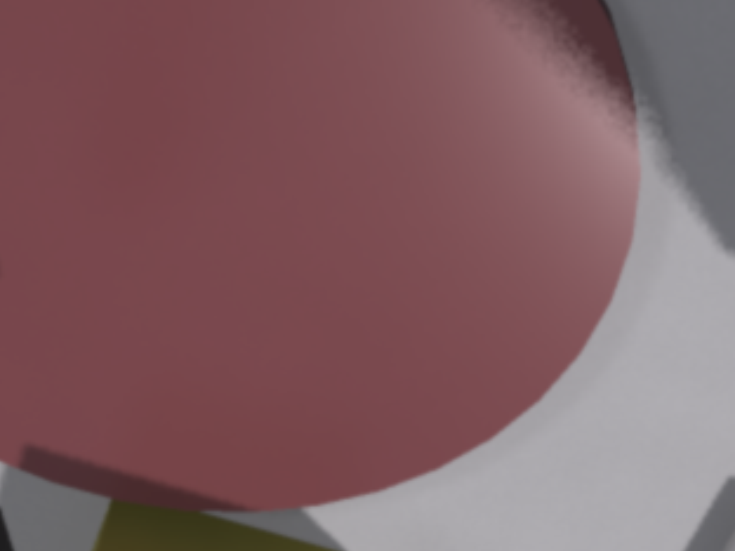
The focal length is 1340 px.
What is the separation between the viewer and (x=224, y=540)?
162 mm

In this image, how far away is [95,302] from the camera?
0.461ft

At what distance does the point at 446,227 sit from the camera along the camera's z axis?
0.132 m

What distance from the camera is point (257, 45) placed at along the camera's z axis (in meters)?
0.122

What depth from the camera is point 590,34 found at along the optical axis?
0.118 meters

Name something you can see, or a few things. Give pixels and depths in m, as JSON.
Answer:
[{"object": "coaster", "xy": [173, 109], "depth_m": 0.126}]

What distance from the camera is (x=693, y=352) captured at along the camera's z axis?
14.5 centimetres
